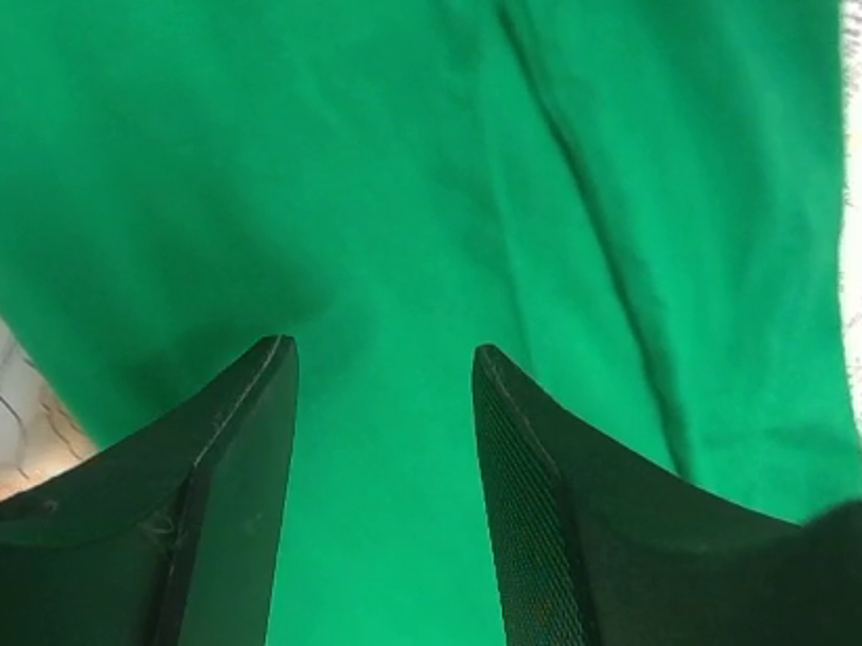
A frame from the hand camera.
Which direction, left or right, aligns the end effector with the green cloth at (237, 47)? My answer: left.
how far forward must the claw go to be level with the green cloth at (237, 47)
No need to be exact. 37 mm in the pointing direction.
